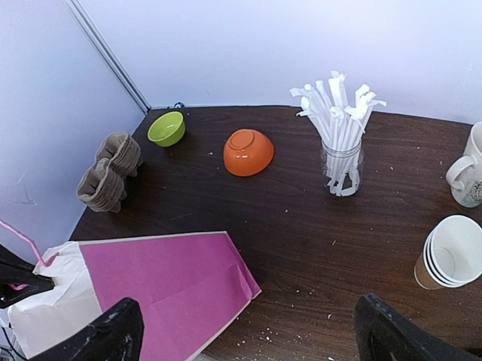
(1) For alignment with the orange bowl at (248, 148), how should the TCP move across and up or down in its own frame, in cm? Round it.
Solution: It's 1 cm to the right and 6 cm down.
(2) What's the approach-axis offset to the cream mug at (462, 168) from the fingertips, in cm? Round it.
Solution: 20 cm more.
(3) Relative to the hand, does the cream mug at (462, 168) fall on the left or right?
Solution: For the cream mug at (462, 168), it's right.
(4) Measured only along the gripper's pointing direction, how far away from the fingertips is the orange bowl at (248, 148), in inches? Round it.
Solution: That'd be 17 in.
